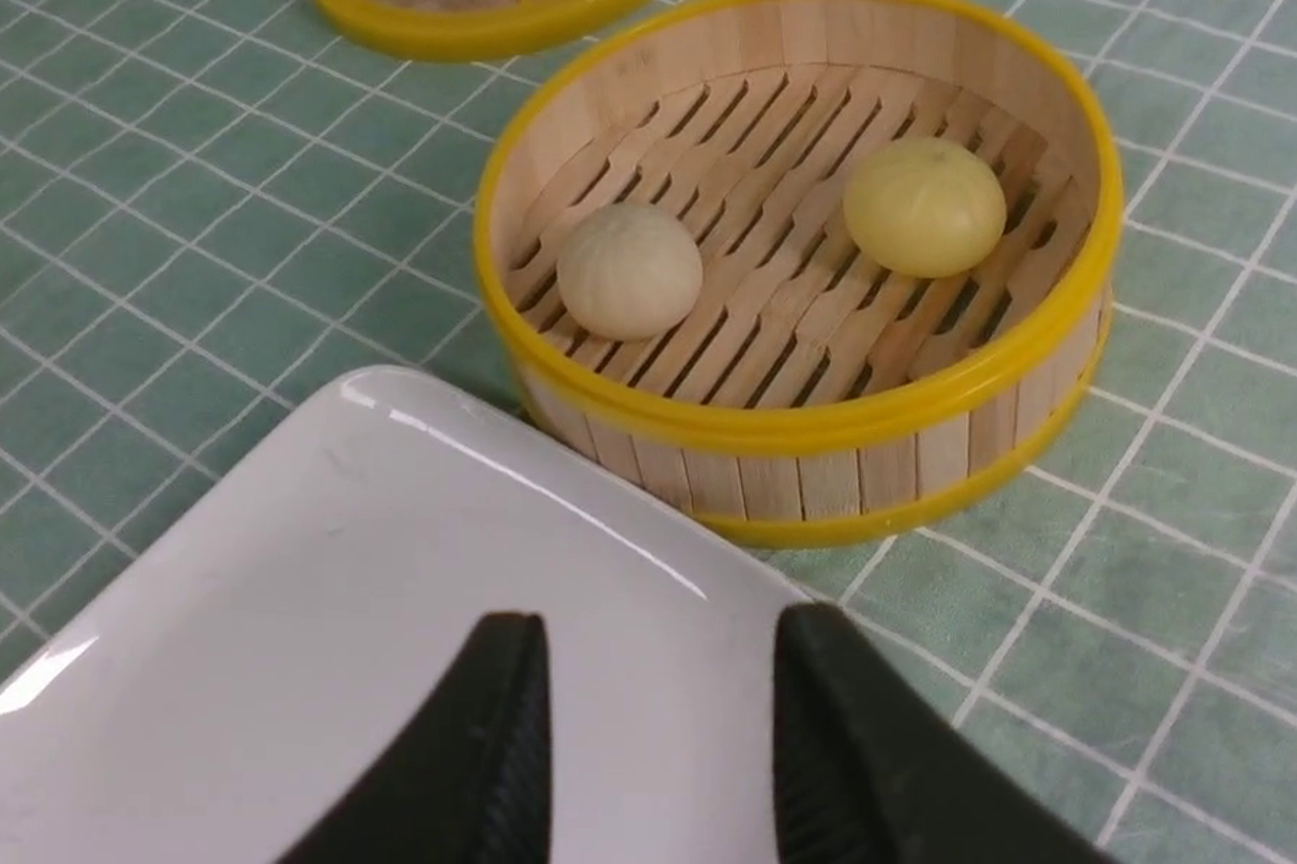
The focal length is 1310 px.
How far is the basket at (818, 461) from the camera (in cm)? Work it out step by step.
Physical span ≈ 20.6 cm
Edge pixels: (482, 299), (1118, 229)
Apparent span = √((1118 - 482)² + (299 - 229)²) = 640 px
Distance = focal length · physical span / apparent span = 1310 · 20.6 / 640 = 42.2 cm
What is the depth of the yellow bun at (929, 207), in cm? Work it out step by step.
Physical span ≈ 5.5 cm
Edge pixels: (843, 198), (1005, 216)
Apparent span = √((1005 - 843)² + (216 - 198)²) = 163 px
Distance = focal length · physical span / apparent span = 1310 · 5.5 / 163 = 44.2 cm
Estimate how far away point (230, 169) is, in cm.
63.7
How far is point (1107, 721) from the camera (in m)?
0.382
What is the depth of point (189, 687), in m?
0.442
